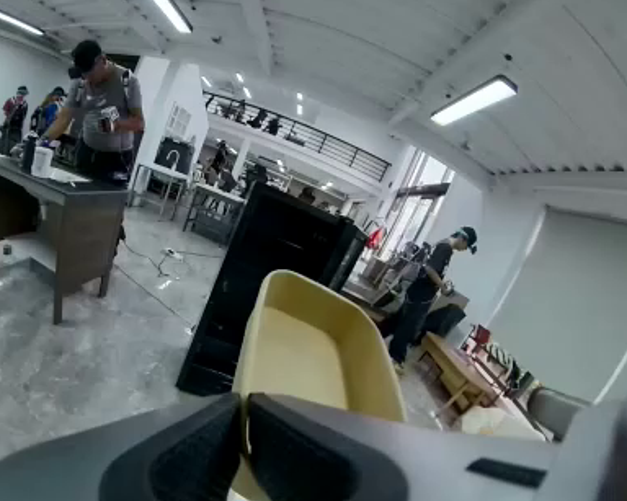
Q: Depth to the spot at pixel 40,270, please. (in cm) Tell me briefly.
A: Estimated at 102.4 cm.
Q: camera to the spot at pixel 322,345 distance pls
(in cm) Tell me briefly.
A: It's roughly 20.5 cm from the lens.
Q: The spot at pixel 198,281 — depth (cm)? Tell me briefly.
A: It's about 217.4 cm away.
Q: Tell me the distance from the camera to the container seen at 317,351. (in cm) Tell me briefly.
A: 19.6 cm or so.
